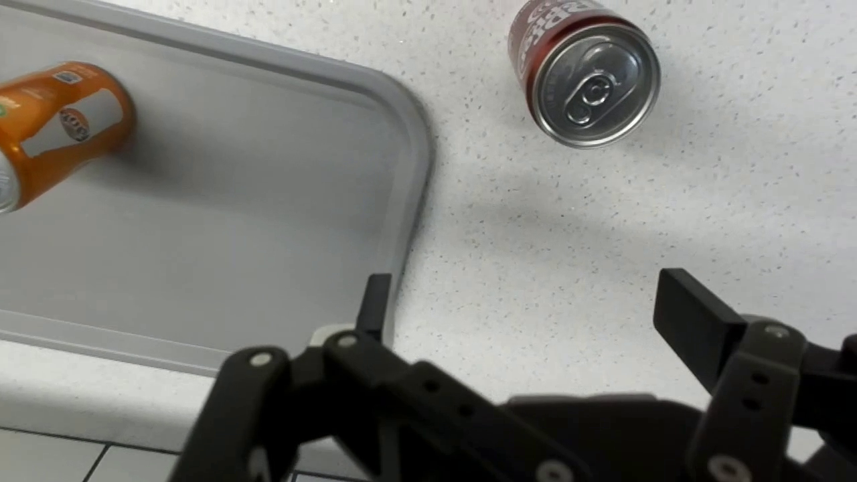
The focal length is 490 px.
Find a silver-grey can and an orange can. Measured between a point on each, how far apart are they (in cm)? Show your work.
Silver-grey can: pixel (581, 52), depth ≈ 20.3 cm
Orange can: pixel (67, 108), depth ≈ 27.2 cm
Gap in the image plane ≈ 26.5 cm
Depth gap = 27.2 - 20.3 = 6.9 cm
Distance = √(gap in the image plane² + depth gap²) = √(26.5² + 6.9²) = 27.4 cm
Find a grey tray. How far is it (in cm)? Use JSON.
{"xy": [203, 248], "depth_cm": 38.5}
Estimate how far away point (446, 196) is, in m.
0.358
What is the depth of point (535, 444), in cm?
7.3
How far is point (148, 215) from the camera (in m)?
0.370
